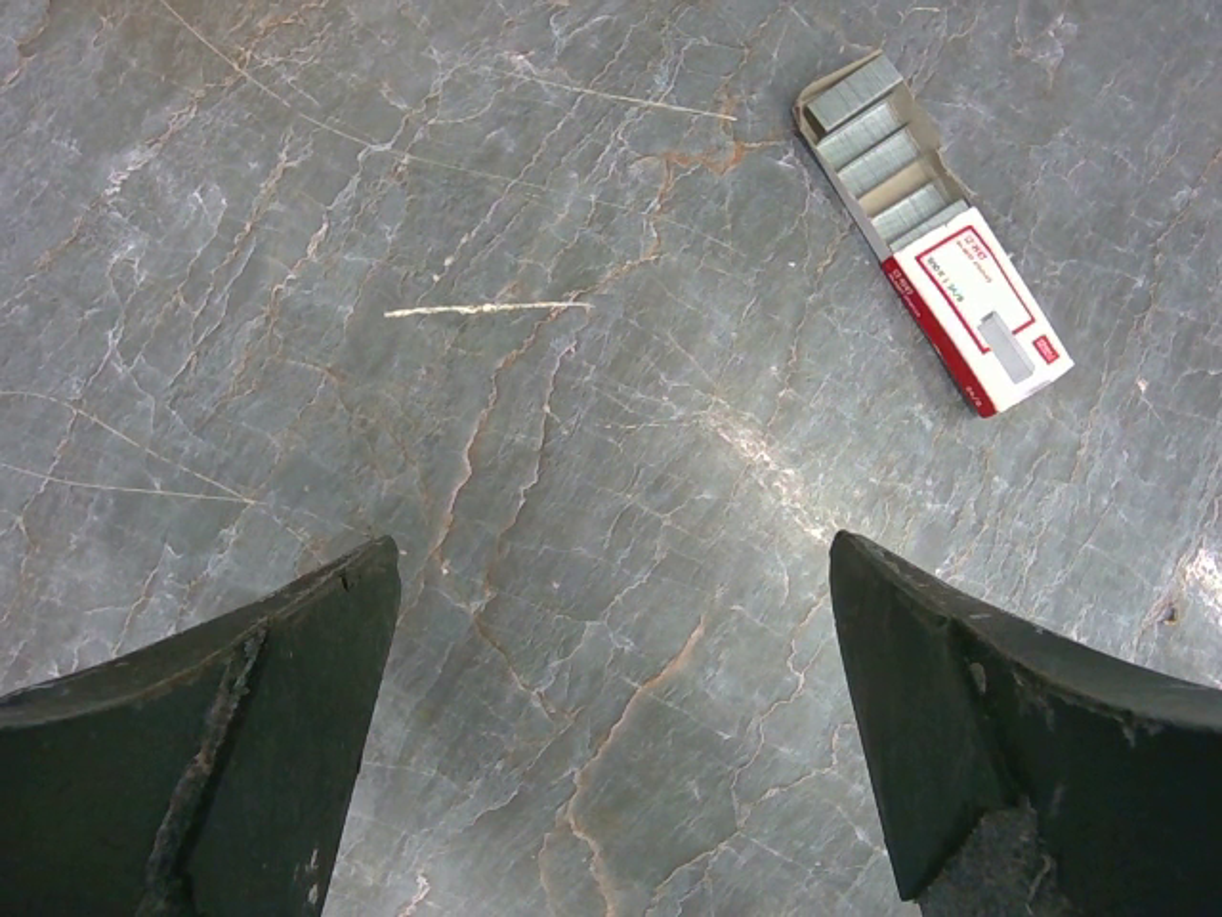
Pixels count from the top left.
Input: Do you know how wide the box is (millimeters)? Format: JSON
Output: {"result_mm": 41}
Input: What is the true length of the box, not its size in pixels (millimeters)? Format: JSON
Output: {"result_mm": 137}
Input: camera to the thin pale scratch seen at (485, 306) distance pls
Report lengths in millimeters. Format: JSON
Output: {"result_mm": 256}
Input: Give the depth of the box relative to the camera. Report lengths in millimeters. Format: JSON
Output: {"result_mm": 280}
